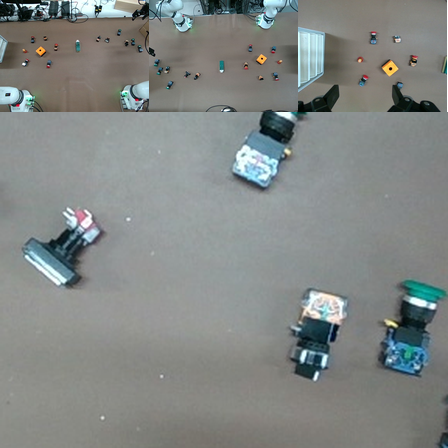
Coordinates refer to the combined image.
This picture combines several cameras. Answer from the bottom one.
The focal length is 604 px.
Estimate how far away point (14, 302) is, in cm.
55.0
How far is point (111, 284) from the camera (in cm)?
54.5
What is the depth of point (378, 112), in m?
0.526
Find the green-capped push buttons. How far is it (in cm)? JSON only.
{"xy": [408, 346], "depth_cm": 51.5}
